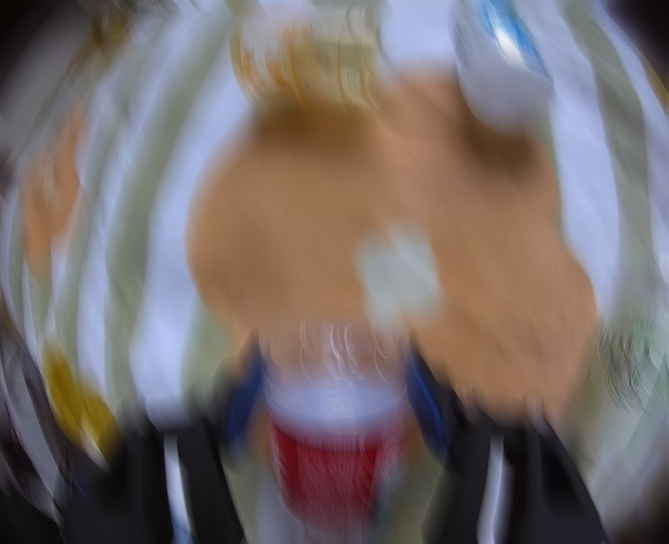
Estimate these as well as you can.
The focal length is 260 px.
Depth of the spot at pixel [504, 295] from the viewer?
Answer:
107 mm
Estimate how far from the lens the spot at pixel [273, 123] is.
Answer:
138 mm
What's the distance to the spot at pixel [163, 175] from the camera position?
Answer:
159 mm
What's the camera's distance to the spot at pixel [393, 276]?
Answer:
122 mm
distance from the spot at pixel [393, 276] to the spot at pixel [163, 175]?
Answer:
189 mm
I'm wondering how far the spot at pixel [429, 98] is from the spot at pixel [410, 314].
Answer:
126 mm
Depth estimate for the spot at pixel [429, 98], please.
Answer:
115 mm
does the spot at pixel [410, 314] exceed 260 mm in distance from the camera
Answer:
no
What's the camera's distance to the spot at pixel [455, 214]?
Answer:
114 mm
